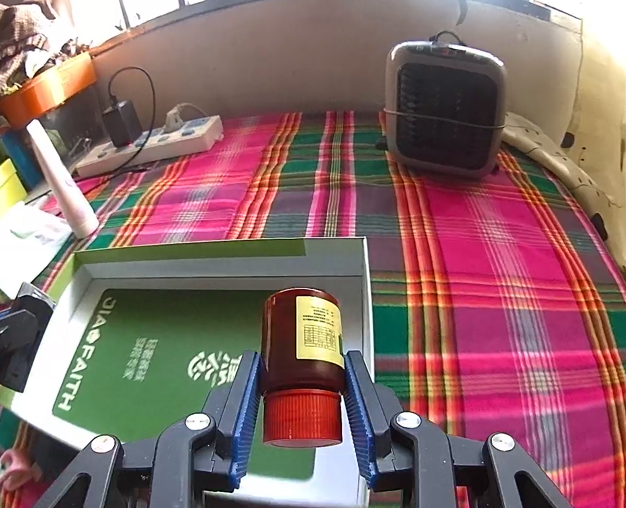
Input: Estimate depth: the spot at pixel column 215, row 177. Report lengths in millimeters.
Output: 338
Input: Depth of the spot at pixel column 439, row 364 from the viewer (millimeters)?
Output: 165
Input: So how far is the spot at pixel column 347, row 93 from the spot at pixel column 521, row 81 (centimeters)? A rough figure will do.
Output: 28
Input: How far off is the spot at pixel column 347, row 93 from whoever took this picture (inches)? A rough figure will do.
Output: 18
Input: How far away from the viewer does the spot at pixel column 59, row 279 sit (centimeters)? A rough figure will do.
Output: 20
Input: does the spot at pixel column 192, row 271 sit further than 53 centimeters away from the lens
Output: No
